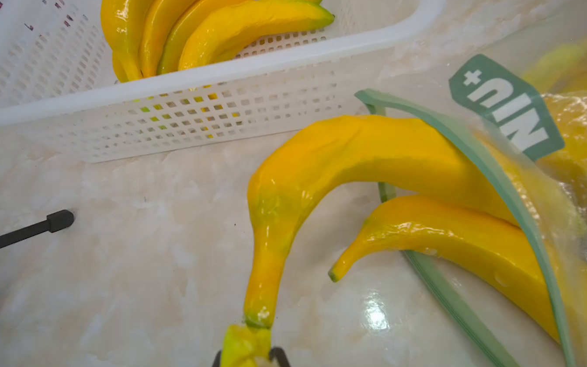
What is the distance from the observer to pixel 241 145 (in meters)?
0.28

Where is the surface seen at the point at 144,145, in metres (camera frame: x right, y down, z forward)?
(-0.139, -0.033, 0.258)

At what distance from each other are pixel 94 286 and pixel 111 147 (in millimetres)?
116

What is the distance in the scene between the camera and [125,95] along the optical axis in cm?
17.4

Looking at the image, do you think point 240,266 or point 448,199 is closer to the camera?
point 448,199

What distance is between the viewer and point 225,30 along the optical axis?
0.27m

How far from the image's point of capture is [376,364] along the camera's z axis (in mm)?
187

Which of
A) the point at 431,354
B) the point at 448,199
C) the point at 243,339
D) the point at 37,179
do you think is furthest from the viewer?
the point at 37,179

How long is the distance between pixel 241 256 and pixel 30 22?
29.4 cm

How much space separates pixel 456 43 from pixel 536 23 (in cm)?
6.7

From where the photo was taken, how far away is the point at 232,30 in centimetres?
26.9

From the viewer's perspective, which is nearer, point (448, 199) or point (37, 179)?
point (448, 199)

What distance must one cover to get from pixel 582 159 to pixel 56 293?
0.37m

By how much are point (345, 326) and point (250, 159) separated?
15.3cm

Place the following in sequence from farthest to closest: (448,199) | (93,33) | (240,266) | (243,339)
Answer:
(93,33) → (240,266) → (448,199) → (243,339)

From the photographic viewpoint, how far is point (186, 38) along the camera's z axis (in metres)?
0.27

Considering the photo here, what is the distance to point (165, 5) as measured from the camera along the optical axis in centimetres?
25.8

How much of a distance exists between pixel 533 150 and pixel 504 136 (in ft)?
0.05

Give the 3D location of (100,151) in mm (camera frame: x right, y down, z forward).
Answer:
(-182, -28, 254)

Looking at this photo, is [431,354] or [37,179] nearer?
[431,354]

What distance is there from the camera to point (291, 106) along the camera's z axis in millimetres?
237

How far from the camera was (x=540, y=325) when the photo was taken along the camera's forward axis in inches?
7.65

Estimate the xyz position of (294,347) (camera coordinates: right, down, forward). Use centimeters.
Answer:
(0.0, 10.3, 19.3)
